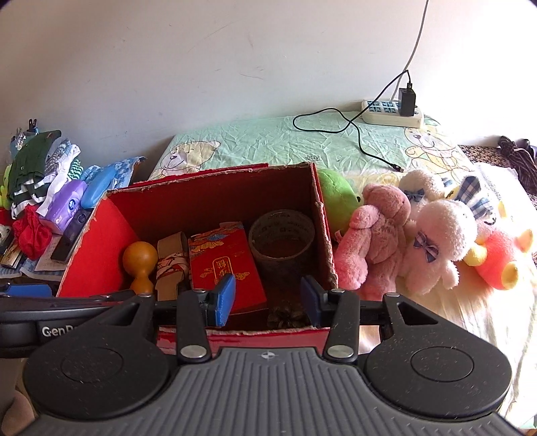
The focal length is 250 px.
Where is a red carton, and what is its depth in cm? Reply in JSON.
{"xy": [218, 252], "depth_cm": 31.0}
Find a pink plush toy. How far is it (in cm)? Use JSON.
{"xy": [370, 252], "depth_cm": 27.2}
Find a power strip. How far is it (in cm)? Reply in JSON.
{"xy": [383, 112], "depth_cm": 54.7}
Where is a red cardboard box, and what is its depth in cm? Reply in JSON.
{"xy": [193, 205], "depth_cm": 32.3}
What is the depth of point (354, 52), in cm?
50.7
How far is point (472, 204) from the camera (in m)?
0.239
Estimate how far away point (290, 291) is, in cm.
30.3
